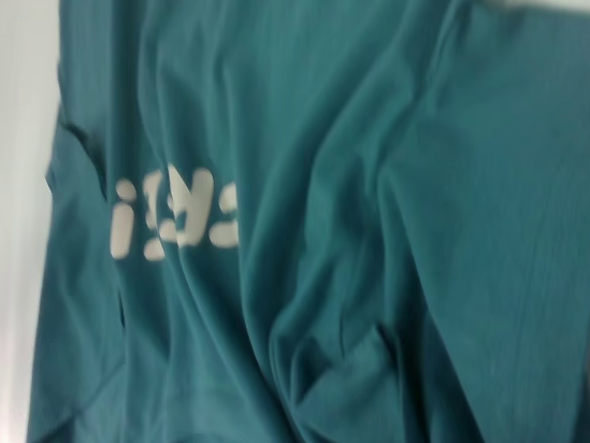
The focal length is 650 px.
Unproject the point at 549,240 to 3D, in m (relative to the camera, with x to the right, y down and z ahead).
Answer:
(0.076, 0.006, 0.195)

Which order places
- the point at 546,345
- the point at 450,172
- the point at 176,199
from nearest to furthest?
1. the point at 546,345
2. the point at 450,172
3. the point at 176,199

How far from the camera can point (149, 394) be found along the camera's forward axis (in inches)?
15.91

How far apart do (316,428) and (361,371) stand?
33 mm

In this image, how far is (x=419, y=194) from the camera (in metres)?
0.234

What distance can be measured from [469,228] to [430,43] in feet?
0.247

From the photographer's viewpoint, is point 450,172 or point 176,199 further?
point 176,199

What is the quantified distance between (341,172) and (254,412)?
4.62 inches

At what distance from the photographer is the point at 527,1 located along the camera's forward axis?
0.222 metres

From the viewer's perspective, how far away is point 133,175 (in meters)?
0.441

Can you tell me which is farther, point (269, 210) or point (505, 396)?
point (269, 210)

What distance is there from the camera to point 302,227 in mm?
300

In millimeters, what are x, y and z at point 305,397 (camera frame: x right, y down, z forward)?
(4, 68, 253)

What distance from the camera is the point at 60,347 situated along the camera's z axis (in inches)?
20.09

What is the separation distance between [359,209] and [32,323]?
456 mm

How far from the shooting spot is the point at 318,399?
0.248m

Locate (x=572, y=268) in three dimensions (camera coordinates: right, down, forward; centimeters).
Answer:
(8.0, 1.3, 18.7)

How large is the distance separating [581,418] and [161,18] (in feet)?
1.140

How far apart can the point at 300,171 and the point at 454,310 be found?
0.109 meters

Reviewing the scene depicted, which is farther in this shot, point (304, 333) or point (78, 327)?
point (78, 327)

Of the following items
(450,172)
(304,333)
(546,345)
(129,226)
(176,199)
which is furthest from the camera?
(129,226)

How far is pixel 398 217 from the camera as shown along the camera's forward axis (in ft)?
0.802

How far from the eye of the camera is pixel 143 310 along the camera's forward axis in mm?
410
